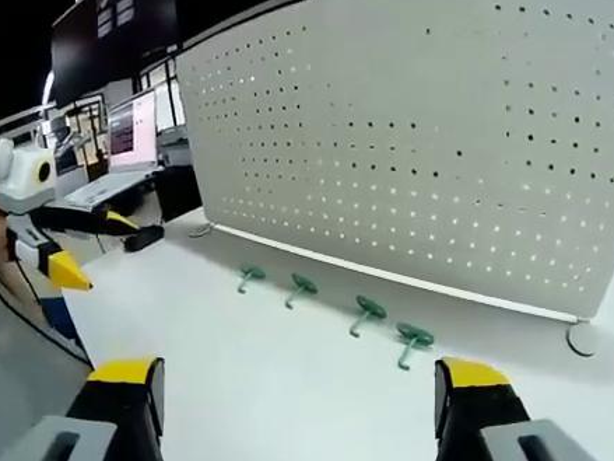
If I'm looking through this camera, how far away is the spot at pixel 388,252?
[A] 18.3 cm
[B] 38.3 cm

B

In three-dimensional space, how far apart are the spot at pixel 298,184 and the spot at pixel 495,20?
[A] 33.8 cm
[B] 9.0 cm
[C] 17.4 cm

A

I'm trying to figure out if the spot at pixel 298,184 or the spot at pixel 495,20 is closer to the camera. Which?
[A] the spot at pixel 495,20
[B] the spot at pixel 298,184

A

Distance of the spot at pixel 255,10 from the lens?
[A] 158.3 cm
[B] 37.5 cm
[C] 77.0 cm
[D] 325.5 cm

D

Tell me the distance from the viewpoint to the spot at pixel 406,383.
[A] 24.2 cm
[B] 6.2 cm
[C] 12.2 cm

A

